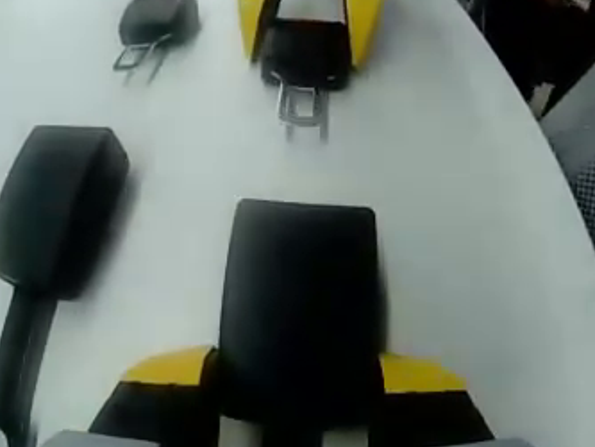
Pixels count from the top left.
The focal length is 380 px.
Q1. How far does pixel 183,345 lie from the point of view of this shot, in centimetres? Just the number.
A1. 12.9

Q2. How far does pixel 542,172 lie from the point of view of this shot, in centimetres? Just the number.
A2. 18.0

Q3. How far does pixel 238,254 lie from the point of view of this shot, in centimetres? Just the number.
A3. 11.9

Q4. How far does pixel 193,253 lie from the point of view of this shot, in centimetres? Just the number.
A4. 14.9

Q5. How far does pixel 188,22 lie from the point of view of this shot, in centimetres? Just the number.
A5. 23.2

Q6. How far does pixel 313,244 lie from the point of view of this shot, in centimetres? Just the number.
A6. 12.0

